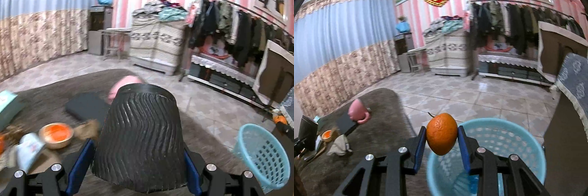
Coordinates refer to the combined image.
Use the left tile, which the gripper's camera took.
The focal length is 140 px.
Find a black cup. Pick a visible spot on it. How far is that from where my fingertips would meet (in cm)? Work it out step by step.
Where the fingertips would meet: pixel (132, 141), depth ≈ 13.1 cm
Black cup: pixel (139, 137), depth ≈ 9.0 cm
Ahead = object depth - fingertip depth = 9.0 - 13.1 = -4.1 cm
Right of the fingertips ≈ 0.5 cm
Down from the fingertips ≈ -1.4 cm
Straight-line distance = √(ahead² + right² + down²) = √((-4.1)² + 0.5² + (-1.4)²) = 4.4 cm
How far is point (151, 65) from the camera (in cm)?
204.1
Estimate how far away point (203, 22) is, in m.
1.345
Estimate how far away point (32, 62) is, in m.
1.863
